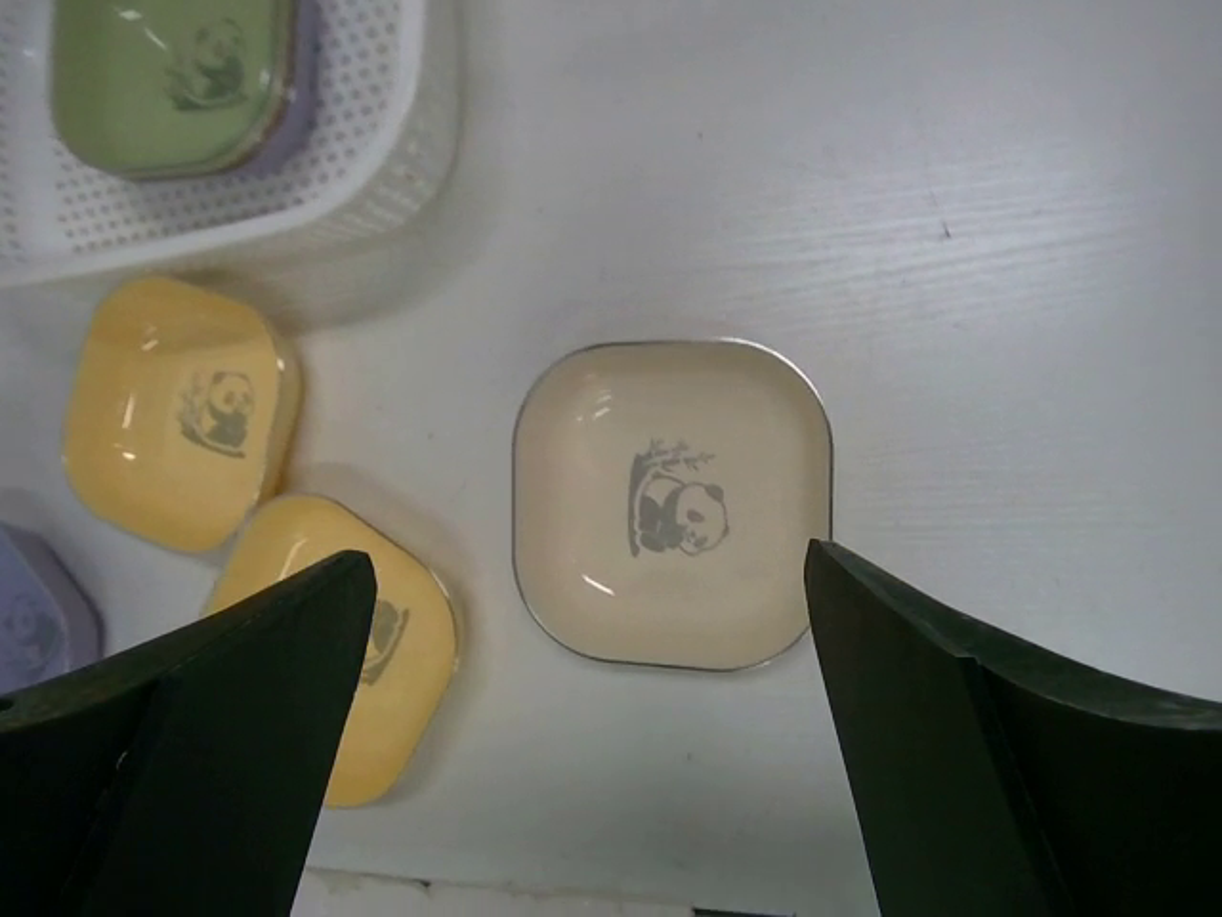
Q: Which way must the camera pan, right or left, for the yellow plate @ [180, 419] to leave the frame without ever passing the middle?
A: right
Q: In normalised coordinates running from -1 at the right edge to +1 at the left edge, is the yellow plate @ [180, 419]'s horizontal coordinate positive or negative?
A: positive
